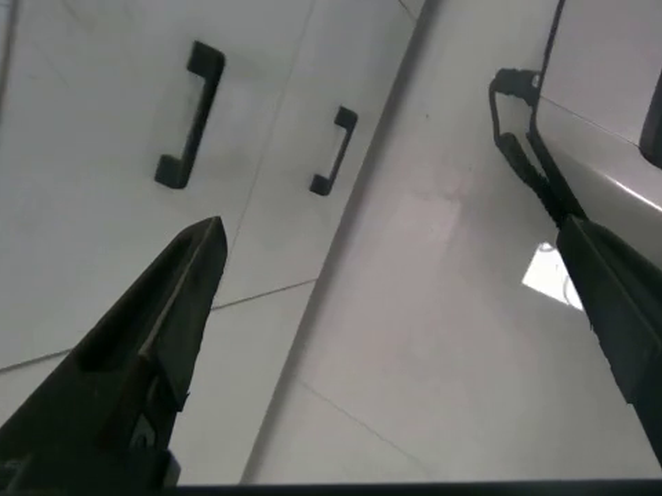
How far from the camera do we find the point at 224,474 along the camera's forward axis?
0.618m

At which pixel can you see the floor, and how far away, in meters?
[446, 343], 0.659 meters

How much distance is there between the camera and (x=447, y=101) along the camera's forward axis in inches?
25.33

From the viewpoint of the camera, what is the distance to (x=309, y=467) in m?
0.788

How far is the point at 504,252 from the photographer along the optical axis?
61.6 cm

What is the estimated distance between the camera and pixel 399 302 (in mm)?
690

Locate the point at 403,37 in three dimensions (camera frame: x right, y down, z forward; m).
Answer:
(0.084, -0.241, 0.515)

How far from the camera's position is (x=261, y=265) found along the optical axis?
470mm

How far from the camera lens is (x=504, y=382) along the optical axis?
623mm

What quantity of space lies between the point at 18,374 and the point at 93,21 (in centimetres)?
20.8

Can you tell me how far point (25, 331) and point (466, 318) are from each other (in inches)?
20.85

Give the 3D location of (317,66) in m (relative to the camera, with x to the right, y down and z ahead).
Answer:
(-0.011, -0.161, 0.406)

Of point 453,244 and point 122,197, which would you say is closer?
point 122,197

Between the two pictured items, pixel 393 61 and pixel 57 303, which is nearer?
pixel 57 303

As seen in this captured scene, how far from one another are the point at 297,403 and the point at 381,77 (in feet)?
1.799

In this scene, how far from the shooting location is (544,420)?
23.42 inches

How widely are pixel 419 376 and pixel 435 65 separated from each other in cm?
46.3

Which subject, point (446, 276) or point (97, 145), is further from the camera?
point (446, 276)
